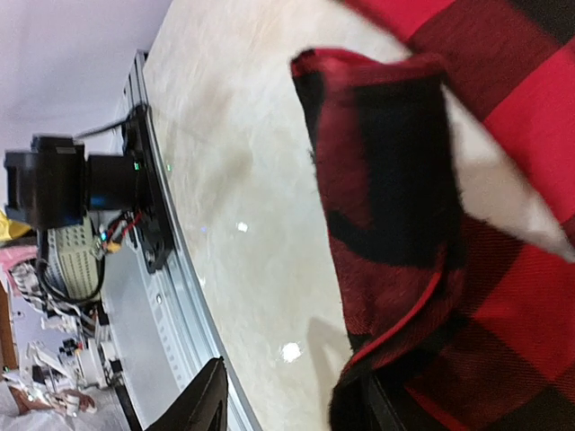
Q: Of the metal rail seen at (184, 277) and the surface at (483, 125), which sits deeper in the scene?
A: The metal rail seen at (184, 277).
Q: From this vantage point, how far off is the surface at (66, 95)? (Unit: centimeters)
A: Around 36.8 centimeters.
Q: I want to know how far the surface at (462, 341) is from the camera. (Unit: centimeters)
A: Around 8.7 centimeters.
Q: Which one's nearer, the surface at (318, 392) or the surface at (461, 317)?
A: The surface at (461, 317).
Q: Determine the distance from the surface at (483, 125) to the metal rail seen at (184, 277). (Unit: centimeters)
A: Around 24.0 centimeters.
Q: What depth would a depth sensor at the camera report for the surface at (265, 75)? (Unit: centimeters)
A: Around 16.4 centimeters.
